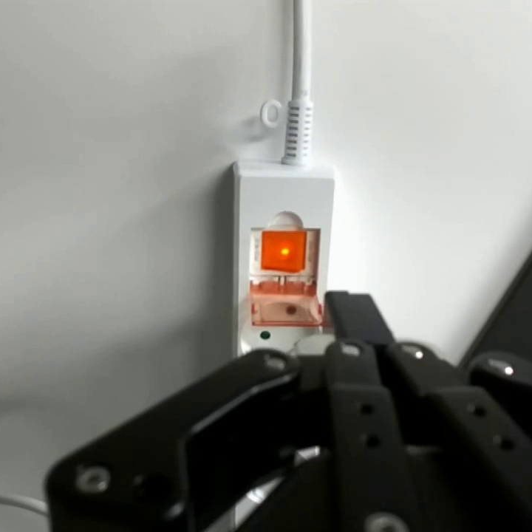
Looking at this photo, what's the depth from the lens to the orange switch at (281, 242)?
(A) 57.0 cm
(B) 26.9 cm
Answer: B
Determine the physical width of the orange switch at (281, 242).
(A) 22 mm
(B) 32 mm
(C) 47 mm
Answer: A
